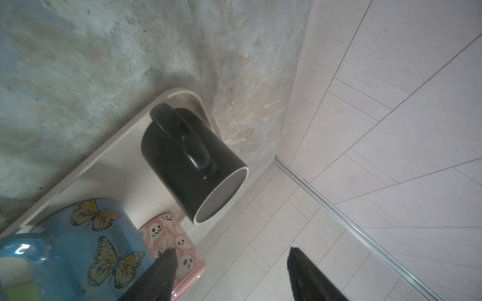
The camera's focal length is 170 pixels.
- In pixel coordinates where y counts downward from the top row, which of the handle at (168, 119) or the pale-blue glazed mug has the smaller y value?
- The handle.
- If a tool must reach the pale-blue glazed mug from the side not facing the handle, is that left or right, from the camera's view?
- Left.
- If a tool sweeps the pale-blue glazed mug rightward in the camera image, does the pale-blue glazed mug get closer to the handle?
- Yes.
